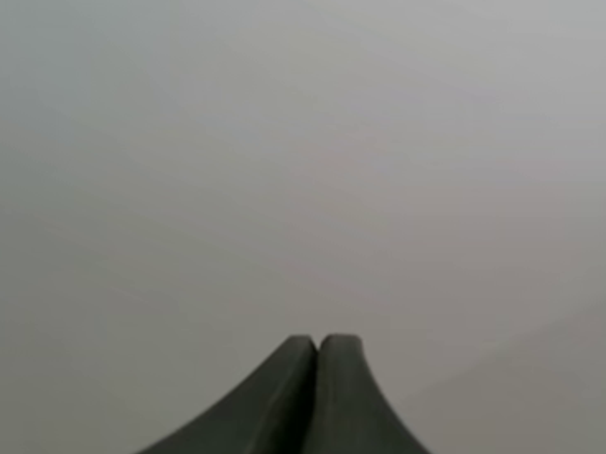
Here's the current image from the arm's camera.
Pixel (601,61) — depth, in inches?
Roughly 18.6 inches.
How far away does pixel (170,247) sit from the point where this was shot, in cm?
Roughly 51.6 centimetres.
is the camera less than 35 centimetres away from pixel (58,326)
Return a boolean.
False
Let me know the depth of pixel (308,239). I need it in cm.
Roughly 50.9 centimetres.
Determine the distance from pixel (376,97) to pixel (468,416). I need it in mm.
Roughly 278 millimetres.
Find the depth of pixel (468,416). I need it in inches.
Roughly 21.1 inches.
